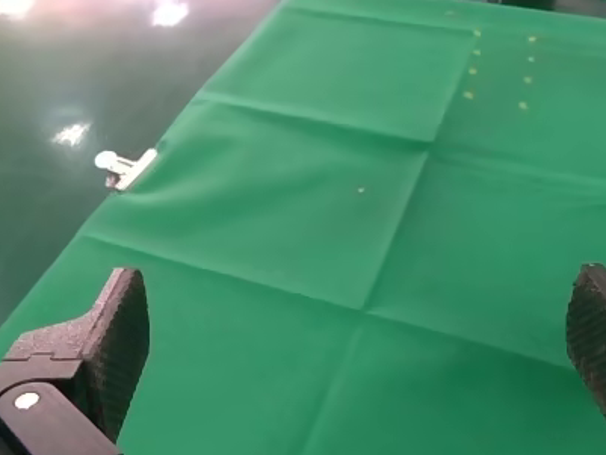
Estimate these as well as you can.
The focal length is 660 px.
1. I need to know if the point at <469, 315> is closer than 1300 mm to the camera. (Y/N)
Y.
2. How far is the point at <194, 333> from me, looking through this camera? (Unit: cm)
About 65.7 cm.
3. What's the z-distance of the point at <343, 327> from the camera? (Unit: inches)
About 26.1 in.
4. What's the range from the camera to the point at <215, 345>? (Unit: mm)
About 647 mm.
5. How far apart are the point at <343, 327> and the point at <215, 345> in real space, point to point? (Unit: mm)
About 129 mm.
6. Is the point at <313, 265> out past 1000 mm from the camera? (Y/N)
N.
